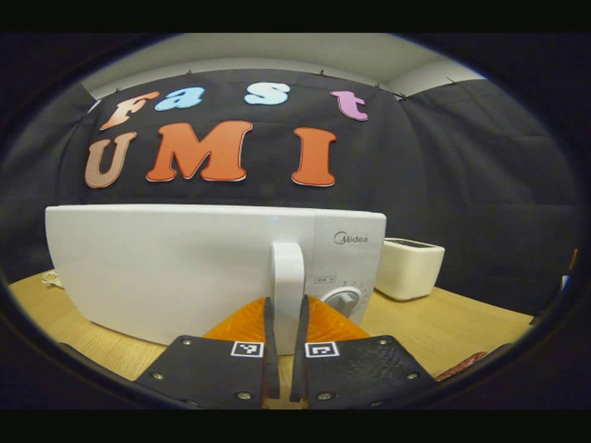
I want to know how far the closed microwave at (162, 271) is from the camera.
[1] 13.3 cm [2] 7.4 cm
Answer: [1]
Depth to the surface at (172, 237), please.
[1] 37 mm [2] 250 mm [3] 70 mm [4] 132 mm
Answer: [4]
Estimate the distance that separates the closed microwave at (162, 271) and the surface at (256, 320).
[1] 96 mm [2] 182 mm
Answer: [1]
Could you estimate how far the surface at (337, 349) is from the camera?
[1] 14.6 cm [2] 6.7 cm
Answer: [2]
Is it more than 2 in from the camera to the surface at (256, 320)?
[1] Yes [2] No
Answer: [1]
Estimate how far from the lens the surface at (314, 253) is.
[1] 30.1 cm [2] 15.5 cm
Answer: [2]
